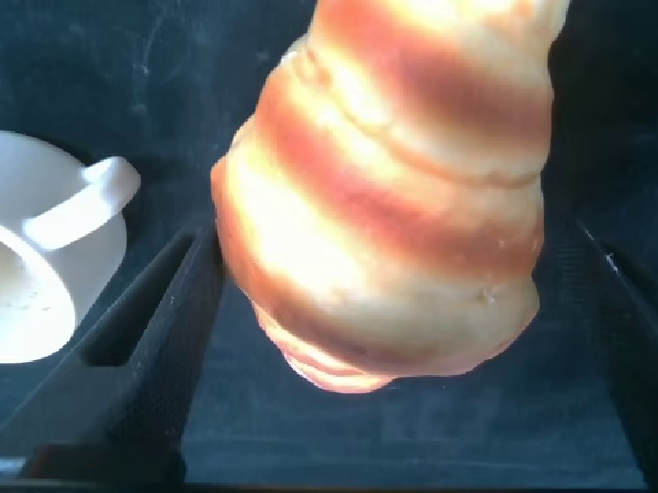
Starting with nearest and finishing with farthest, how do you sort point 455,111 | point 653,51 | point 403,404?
point 455,111
point 653,51
point 403,404

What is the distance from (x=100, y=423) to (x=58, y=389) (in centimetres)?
1.2

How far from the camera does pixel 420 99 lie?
0.077m

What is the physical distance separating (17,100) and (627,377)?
0.158 metres

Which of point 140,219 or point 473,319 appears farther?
point 140,219

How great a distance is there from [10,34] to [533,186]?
12.2 cm

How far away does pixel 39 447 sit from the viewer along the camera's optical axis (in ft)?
0.233

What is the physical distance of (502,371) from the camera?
6.91 inches

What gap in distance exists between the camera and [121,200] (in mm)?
110

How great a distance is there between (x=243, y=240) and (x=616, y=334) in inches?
3.33

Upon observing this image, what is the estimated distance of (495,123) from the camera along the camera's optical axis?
7.9 centimetres

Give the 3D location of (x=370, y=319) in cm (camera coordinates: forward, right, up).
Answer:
(8.8, 0.8, -1.5)

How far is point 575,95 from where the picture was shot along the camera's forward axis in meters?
0.109

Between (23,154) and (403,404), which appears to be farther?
(403,404)

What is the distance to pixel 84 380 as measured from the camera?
8.1 centimetres

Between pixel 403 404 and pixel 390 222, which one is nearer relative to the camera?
pixel 390 222

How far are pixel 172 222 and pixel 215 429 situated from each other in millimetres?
120

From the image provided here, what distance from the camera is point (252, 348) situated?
0.569 ft

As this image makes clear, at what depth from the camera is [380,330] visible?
0.292 ft

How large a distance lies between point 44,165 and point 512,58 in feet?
0.368

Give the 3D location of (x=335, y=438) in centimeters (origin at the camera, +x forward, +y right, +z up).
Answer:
(21.4, 0.3, -9.3)

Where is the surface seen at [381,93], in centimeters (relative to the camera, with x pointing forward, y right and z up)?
(7.8, 0.9, 2.7)

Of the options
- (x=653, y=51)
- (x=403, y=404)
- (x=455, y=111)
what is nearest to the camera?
(x=455, y=111)
